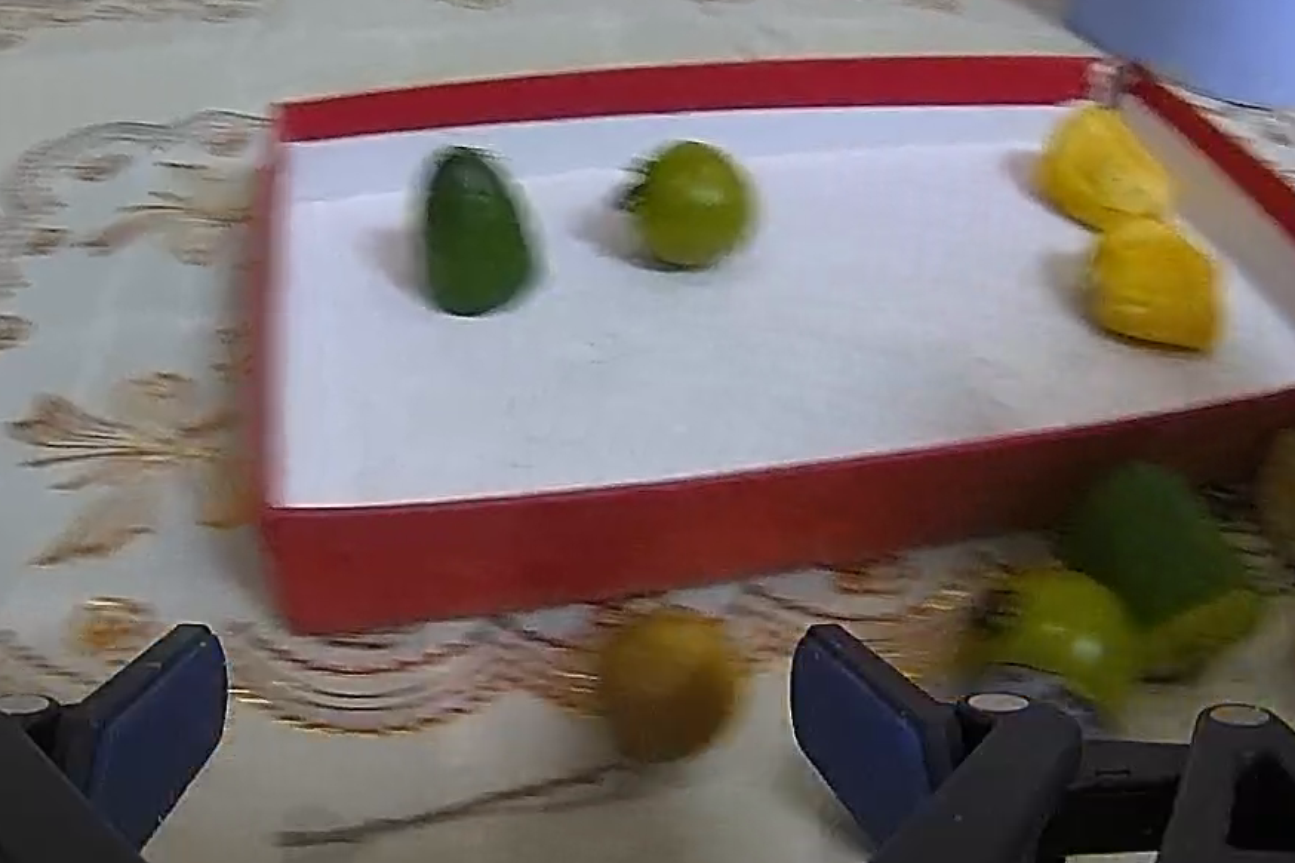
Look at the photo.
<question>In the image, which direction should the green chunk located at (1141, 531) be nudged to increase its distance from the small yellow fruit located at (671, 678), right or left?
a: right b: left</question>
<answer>a</answer>
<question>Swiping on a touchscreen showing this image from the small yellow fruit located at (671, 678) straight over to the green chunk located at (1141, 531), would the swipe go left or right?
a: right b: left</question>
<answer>a</answer>
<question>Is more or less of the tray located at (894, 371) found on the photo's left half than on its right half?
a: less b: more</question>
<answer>a</answer>
